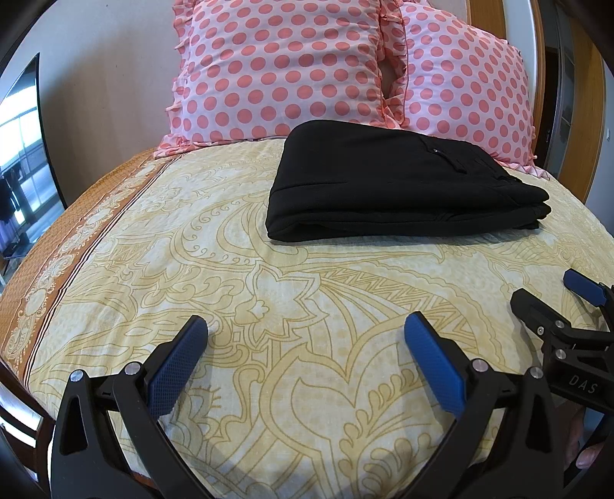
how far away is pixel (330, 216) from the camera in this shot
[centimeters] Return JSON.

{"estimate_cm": 15.9}

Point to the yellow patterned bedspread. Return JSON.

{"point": [291, 307]}

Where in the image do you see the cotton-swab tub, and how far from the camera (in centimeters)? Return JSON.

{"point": null, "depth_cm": null}

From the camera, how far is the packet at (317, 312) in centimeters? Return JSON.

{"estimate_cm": null}

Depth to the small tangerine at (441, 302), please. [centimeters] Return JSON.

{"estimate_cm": null}

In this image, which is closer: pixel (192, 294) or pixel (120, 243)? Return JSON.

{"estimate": "pixel (192, 294)"}

